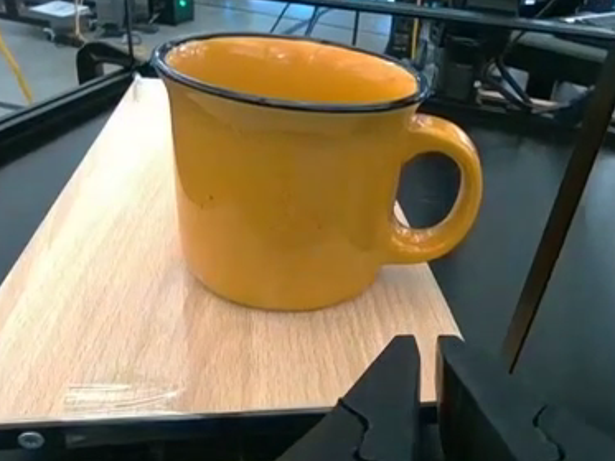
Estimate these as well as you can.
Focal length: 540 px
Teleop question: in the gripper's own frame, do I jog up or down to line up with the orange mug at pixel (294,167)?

up

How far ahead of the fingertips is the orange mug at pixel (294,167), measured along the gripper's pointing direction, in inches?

3.8 inches

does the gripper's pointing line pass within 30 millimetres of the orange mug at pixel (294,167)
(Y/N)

N

